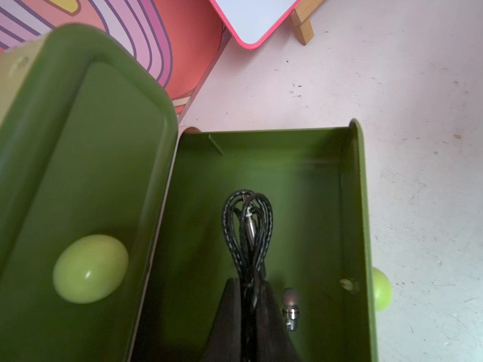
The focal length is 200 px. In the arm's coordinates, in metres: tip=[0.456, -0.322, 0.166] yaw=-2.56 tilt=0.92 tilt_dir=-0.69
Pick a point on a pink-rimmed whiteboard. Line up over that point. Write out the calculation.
Pink-rimmed whiteboard: pixel (252, 17)
Where the gripper would land: (254, 291)
Offset right in the picture ≈ -0.025 m
Offset up in the picture ≈ 0.297 m
Picture right, in the arm's axes = (cos(yaw), sin(yaw)) = (cos(-2.56), sin(-2.56)) = (-0.836, -0.549)
Picture up, in the arm's axes = (-sin(yaw), cos(yaw)) = (0.549, -0.836)
Move = offset right × picture right + offset up × picture up = -0.025 × (-0.836, -0.549) + 0.297 × (0.549, -0.836) = (0.184, -0.235) m
Target = tip + move = (0.456, -0.322) + (0.184, -0.235) = (0.640, -0.557) m
Distance to move = √(0.184² + (-0.235)²) = 0.298 m
Already lined up (within 0.02 m)? 0.298 ≥ 0.02, so no
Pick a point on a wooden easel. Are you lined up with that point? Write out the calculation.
Wooden easel: pixel (302, 22)
Where the gripper would land: (254, 291)
Offset right in the picture ≈ 0.036 m
Offset up in the picture ≈ 0.323 m
Picture right, in the arm's axes = (cos(yaw), sin(yaw)) = (cos(-2.56), sin(-2.56)) = (-0.836, -0.549)
Picture up, in the arm's axes = (-sin(yaw), cos(yaw)) = (0.549, -0.836)
Move = offset right × picture right + offset up × picture up = 0.036 × (-0.836, -0.549) + 0.323 × (0.549, -0.836) = (0.147, -0.290) m
Target = tip + move = (0.456, -0.322) + (0.147, -0.290) = (0.603, -0.612) m
Distance to move = √(0.147² + (-0.290)²) = 0.325 m
Lined up (within 0.02 m)? 0.325 ≥ 0.02, so no
